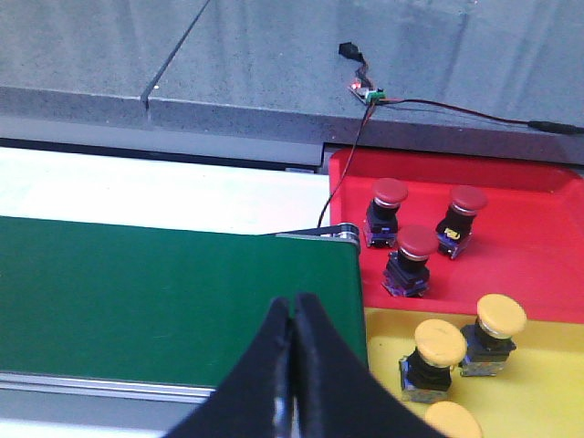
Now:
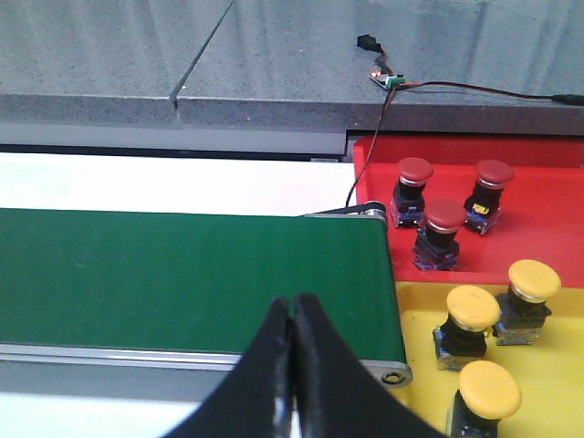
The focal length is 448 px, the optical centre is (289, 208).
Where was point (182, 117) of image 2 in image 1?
[154, 118]
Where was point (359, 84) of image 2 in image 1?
[338, 95]
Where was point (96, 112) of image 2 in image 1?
[61, 108]
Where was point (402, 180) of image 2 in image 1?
[377, 201]
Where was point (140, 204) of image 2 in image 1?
[105, 209]
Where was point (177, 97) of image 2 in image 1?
[148, 97]
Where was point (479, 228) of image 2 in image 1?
[449, 252]
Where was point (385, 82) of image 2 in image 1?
[365, 96]
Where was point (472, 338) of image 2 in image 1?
[437, 373]
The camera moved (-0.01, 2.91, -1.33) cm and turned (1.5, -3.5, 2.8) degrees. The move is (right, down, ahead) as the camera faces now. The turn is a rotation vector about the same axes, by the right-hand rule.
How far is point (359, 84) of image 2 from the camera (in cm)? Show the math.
In image 1: (338, 95)
Lens distortion: small
With the camera's turn undone = (338, 95) rotated by (-1.5, 3.5, -2.8) degrees = (360, 104)
Disparity in y = 104 - 84 = 20 px
Pixels from centre = 104 - 208 = -104 px
Depth = (focal length × move down - pixels from centre × move ahead) / disparity = (448 × 2.91 - (-104) × (-1.33)) / 20 = (1303.68 - 138.32) / 20 = 1165.36 / 20 = 58.3 cm
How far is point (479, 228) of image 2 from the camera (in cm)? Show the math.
In image 1: (449, 252)
Lens distortion: small
With the camera's turn undone = (449, 252) rotated by (-1.5, 3.5, -2.8) degrees = (483, 256)
Disparity in y = 256 - 228 = 28 px
Pixels from centre = 256 - 208 = 48 px
Depth = (focal length × move down - pixels from centre × move ahead) / disparity = (448 × 2.91 - 48 × (-1.33)) / 28 = (1303.68 - (-63.84)) / 28 = 1367.52 / 28 = 48.8 cm
